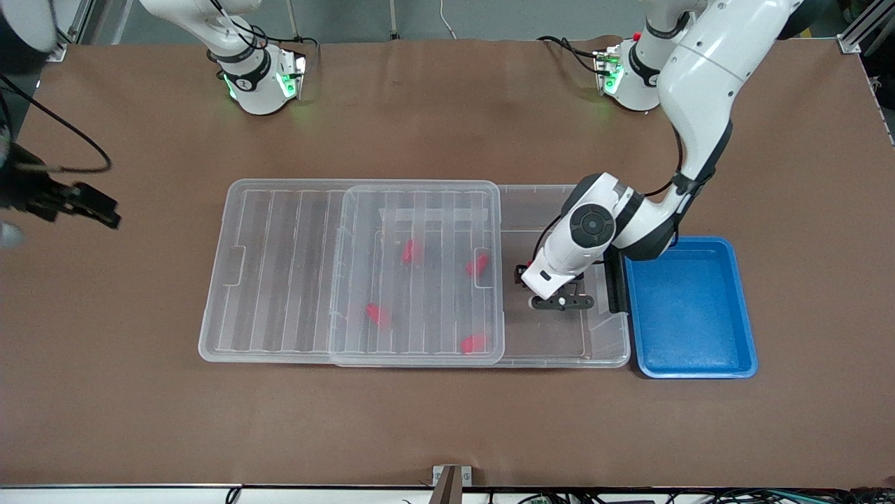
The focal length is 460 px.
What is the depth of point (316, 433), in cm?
100.6
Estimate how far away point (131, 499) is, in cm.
96.6
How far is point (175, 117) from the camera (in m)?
1.303
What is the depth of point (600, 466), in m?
0.970
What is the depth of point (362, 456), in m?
0.985
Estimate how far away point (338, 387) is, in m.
1.039
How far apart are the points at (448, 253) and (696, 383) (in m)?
0.625
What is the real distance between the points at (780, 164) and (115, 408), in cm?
173.5
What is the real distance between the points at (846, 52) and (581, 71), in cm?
79.0
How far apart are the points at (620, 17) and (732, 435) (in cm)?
226.1
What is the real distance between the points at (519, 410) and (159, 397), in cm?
80.5
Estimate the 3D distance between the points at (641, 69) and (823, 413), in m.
0.888
